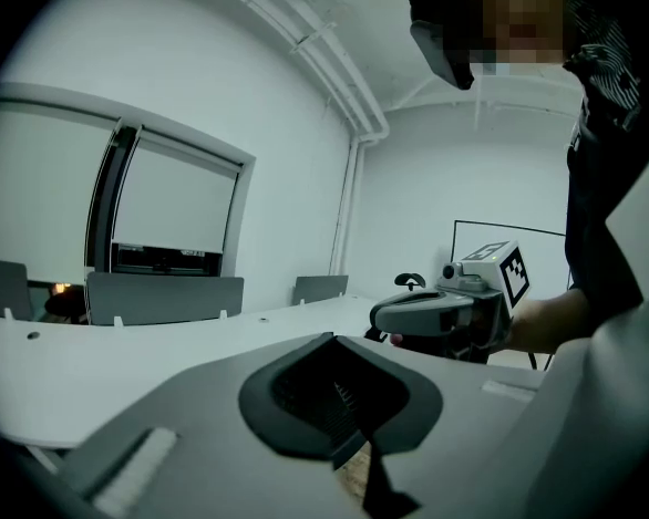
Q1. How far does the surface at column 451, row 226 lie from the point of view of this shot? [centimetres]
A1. Looks like 150.8 cm.

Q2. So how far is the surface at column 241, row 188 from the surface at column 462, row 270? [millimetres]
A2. About 1242 mm apart.

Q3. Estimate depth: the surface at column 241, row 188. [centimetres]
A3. Its depth is about 103.4 cm.

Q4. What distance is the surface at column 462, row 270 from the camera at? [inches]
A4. Roughly 7.0 in from the viewpoint.

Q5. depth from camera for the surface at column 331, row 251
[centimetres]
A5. Depth: 188.9 cm.

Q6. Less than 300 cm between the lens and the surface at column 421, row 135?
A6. Yes

